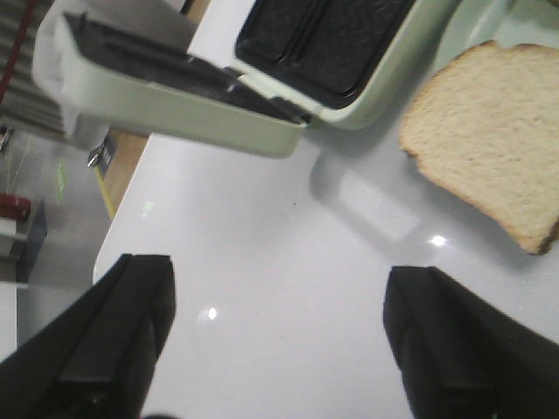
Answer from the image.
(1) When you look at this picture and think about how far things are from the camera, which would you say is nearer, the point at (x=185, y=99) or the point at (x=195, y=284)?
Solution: The point at (x=185, y=99) is the nearer one.
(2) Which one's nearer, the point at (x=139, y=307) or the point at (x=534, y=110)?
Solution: Pretty sure it's the point at (x=139, y=307).
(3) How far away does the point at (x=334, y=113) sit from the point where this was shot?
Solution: That's 34.5 centimeters.
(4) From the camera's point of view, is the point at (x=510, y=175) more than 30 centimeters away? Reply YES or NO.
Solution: NO
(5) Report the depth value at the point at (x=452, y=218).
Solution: 31.1 centimeters.
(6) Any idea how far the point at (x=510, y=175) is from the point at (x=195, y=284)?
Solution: I'd say 40.5 centimeters.
